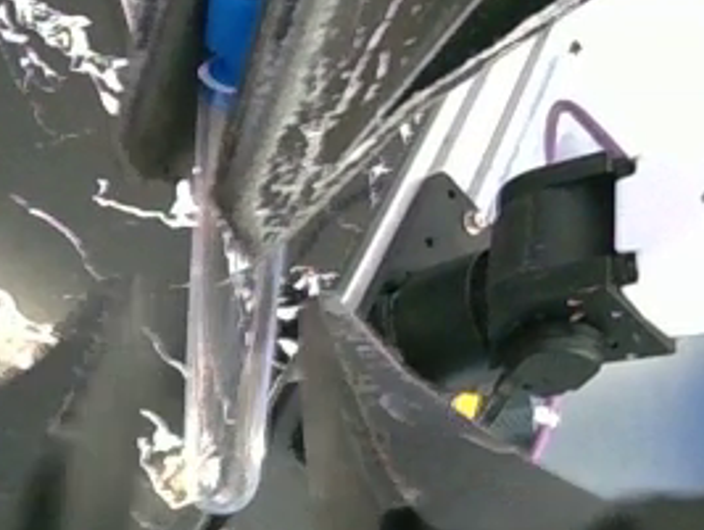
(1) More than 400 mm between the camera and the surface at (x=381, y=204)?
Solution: Yes
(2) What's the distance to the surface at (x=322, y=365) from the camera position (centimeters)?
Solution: Roughly 11.8 cm
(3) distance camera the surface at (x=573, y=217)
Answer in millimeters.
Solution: Roughly 433 mm
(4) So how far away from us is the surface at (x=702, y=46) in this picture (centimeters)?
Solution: Roughly 74.1 cm
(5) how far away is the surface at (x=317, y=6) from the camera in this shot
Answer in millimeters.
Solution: Roughly 109 mm
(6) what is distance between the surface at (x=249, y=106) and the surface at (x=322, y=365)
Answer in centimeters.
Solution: Roughly 3.0 cm
